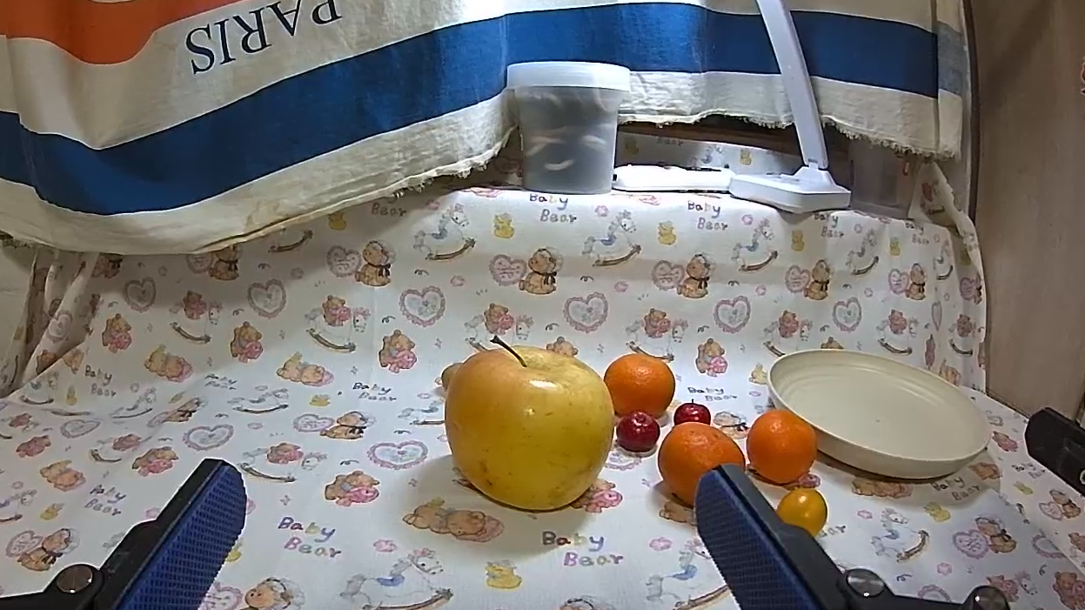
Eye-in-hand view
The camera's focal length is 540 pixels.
Operator: I need the width of the big yellow apple. Answer in inches. Format: JSON
Robot: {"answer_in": 3.3}
Operator: what depth is the cream plate at
Answer in inches. Format: JSON
Robot: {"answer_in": 12.1}
